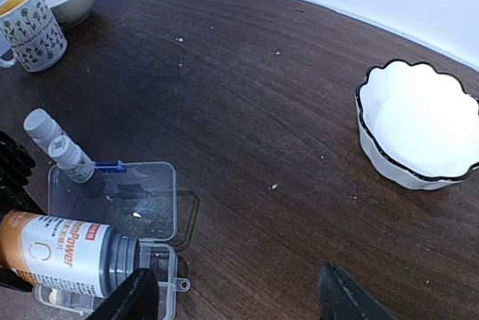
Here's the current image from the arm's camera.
If the robot picked up the white scalloped bowl at pixel [424, 129], it would carry it to the mug by moving it to the left in the frame.
The vertical direction in the picture that takes the mug to the white scalloped bowl at pixel [424, 129] is down.
